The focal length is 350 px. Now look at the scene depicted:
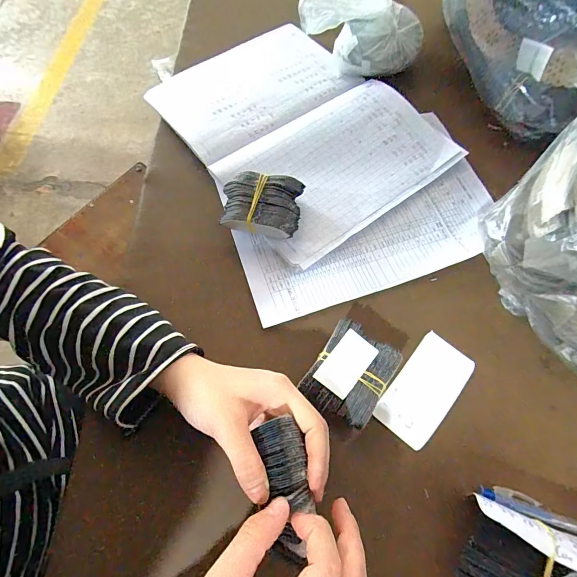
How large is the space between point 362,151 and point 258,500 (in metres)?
0.37

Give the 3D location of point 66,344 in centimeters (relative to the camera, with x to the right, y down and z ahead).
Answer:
(-18.7, 4.7, 29.6)

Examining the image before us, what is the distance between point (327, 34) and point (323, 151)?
0.656ft

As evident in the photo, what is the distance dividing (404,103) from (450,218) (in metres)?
0.16

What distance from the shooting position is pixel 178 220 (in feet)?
1.31

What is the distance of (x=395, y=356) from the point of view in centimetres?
30.1

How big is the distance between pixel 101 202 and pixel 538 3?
2.318 ft

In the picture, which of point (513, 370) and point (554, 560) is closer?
point (554, 560)

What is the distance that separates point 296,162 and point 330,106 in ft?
0.31

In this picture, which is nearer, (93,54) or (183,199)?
(183,199)

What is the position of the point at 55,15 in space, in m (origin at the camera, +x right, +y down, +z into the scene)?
(-0.987, -1.158, 1.488)

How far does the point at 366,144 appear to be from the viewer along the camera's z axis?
41.9 cm

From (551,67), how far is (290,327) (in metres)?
0.37

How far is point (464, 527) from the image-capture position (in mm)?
270

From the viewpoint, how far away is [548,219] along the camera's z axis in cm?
29.5

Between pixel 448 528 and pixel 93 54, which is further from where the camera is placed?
pixel 93 54

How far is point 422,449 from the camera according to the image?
0.30 meters

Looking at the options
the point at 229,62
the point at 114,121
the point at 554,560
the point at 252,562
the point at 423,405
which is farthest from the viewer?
the point at 114,121

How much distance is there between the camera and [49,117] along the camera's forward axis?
4.505 ft

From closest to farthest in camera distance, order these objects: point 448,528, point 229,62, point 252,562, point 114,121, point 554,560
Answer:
point 252,562 → point 554,560 → point 448,528 → point 229,62 → point 114,121

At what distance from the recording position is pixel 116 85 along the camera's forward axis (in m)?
1.43

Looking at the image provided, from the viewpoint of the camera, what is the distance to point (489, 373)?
329mm

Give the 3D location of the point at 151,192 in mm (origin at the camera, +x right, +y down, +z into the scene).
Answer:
(-162, -113, 415)
